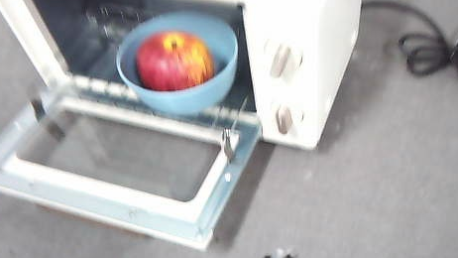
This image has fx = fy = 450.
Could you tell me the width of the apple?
2.9 inches.
